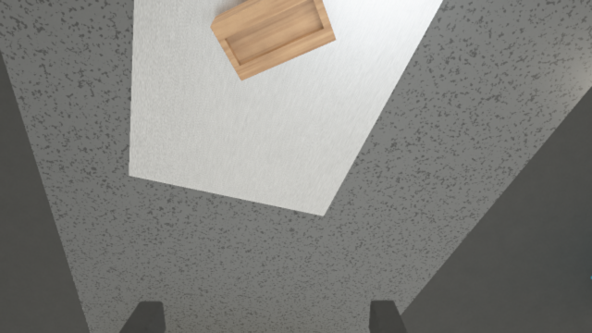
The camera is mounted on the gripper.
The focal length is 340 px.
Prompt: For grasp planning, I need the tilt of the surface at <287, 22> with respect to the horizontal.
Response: 0°

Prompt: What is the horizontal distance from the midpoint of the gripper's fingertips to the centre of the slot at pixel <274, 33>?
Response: 0.2 inches

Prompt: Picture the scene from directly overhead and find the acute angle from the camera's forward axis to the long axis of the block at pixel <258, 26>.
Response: 69°

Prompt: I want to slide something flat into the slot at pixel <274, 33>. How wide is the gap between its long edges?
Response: 1.3 inches

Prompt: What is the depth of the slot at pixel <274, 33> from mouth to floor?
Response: 0.3 inches

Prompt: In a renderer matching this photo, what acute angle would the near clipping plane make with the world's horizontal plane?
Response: 39°

